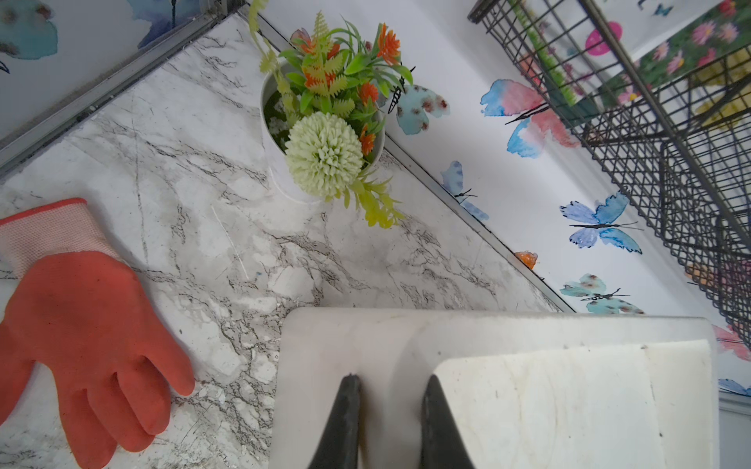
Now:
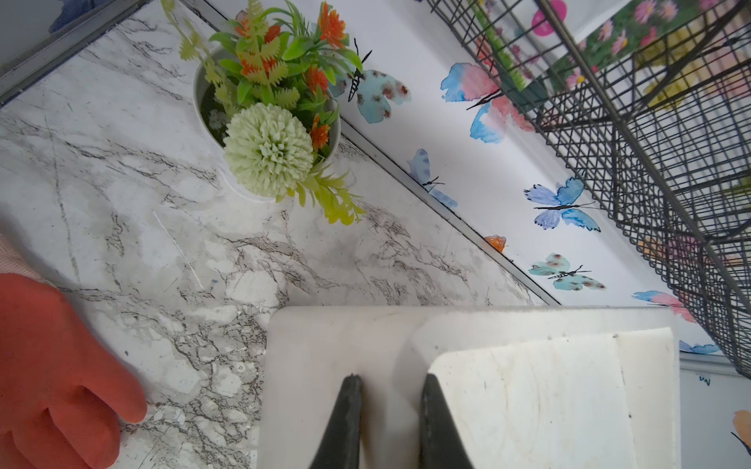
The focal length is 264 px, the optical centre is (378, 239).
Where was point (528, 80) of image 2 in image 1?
[579, 96]
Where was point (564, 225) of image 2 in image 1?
[601, 244]
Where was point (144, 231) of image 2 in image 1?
[203, 223]
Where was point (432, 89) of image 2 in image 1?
[471, 103]
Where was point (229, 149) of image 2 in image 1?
[291, 152]
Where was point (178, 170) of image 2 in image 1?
[234, 170]
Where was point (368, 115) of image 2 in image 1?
[406, 127]
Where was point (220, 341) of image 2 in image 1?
[260, 330]
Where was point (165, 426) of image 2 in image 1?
[208, 403]
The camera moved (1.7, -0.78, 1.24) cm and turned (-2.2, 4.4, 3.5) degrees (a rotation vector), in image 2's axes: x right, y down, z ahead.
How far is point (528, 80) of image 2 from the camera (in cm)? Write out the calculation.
Match in image 1: (579, 96)
Lens distortion: small, but non-square pixels can throw off triangulation
Depth by eye ≈ 16.4 cm
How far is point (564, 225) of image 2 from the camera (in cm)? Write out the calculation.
Match in image 1: (601, 244)
Lens distortion: small
Corrected for the turn = (601, 244) rotated by (2.2, -4.4, -3.5) degrees = (568, 222)
Disparity in x = 568 - 564 = 4 px, too small to triangulate
Depth by eye ≈ 44.9 cm
